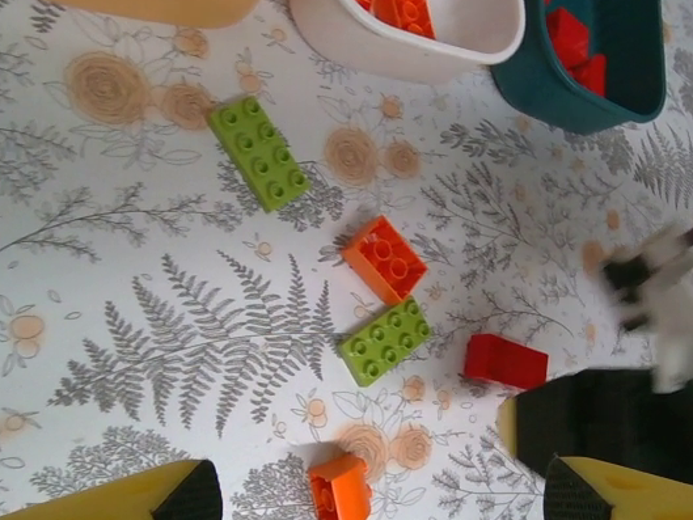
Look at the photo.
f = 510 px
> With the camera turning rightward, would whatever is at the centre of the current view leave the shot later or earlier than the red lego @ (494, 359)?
earlier
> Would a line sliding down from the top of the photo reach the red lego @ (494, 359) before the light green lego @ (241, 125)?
no
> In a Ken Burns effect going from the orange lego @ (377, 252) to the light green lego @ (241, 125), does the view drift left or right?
left
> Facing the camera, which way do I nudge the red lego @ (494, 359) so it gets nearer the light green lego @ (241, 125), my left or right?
right
